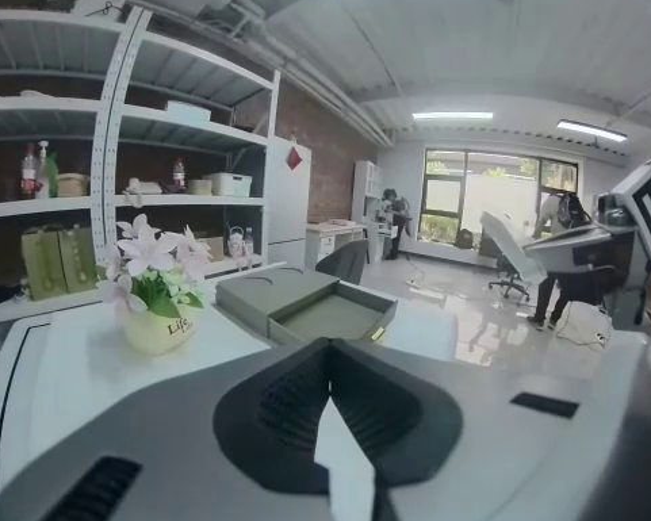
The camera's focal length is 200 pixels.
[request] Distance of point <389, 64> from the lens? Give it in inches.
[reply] 74.2
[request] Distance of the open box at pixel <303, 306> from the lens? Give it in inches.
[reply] 17.2
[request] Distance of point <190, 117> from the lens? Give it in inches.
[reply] 31.5
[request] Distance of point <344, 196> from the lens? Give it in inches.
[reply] 143.0
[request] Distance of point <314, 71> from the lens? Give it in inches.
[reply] 66.4
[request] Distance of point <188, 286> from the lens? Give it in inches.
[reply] 9.6
